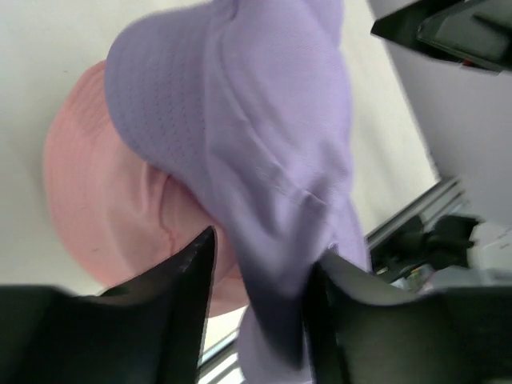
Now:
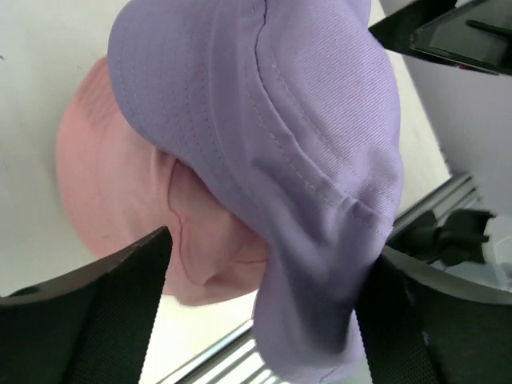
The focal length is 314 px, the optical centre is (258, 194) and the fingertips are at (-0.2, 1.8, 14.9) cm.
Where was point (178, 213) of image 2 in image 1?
[170, 229]
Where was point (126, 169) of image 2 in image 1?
[117, 182]
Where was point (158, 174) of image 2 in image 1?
[148, 190]
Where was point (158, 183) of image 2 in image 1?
[148, 199]
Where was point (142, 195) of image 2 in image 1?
[132, 209]
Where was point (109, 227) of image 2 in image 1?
[99, 240]
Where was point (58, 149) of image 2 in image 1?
[46, 157]
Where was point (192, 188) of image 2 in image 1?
[184, 205]
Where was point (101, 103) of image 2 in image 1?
[91, 113]
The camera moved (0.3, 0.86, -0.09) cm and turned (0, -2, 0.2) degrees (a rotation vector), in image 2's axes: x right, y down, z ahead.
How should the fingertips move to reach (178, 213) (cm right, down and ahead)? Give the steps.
Match in image 1: (170, 229)
Lens distortion: small
Without the rotation = (170, 229) rotated by (0, 2, -0.2) degrees = (182, 229)
Parallax in y = 229 − 213 = 16 px
Pixels from centre = 229 − 194 = 35 px
Depth = (focal length × move down − pixels from centre × move ahead) / parallax = (314 × 0.86 − 35 × (-0.09)) / 16 = (270.04 − (-3.15)) / 16 = 273.19 / 16 = 17.1 cm
Right of the camera = (x − centre x) × depth / focal length = (178 − 258) × 17.1 / 314 = -4.4 cm
Down from the camera = (y − centre y) × depth / focal length = (213 − 194) × 17.1 / 314 = 1.0 cm
From the fingertips = (right, down, depth) − fingertips = (-4.4, 1.0, 17.1) − (-0.2, 1.8, 14.9) = (-4.2, -0.8, 2.2) cm
Between the fingers? no
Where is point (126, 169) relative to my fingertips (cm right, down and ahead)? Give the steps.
Match in image 1: (117, 182)
Lens distortion: small
Without the rotation = (117, 182) rotated by (0, 2, -0.2) degrees = (130, 183)
Parallax in y = 183 − 169 = 14 px
Pixels from centre = 183 − 194 = -11 px
Depth = (focal length × move down − pixels from centre × move ahead) / parallax = (314 × 0.86 − (-11) × (-0.09)) / 14 = (270.04 − 0.99) / 14 = 269.05 / 14 = 19.2 cm
Right of the camera = (x − centre x) × depth / focal length = (126 − 258) × 19.2 / 314 = -8.1 cm
Down from the camera = (y − centre y) × depth / focal length = (169 − 194) × 19.2 / 314 = -1.5 cm
From the fingertips = (right, down, depth) − fingertips = (-8.1, -1.5, 19.2) − (-0.2, 1.8, 14.9) = (-7.9, -3.3, 4.3) cm
Between the fingers? no
